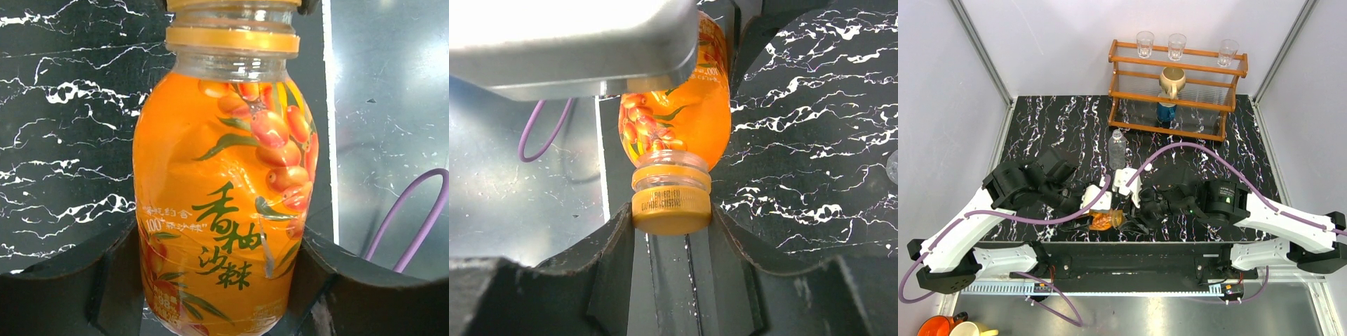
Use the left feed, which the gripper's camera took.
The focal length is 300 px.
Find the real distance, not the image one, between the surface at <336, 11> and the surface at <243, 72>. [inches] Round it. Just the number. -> 15
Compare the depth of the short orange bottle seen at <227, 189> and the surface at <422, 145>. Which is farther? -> surface at <422, 145>
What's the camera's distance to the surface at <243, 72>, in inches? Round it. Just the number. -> 3
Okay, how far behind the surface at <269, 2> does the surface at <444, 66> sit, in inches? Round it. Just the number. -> 12
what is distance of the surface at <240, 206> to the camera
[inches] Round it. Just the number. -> 3
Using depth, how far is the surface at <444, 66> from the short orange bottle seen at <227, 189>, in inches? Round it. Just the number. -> 17
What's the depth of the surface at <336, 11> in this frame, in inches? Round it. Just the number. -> 15
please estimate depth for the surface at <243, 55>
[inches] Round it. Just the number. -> 3
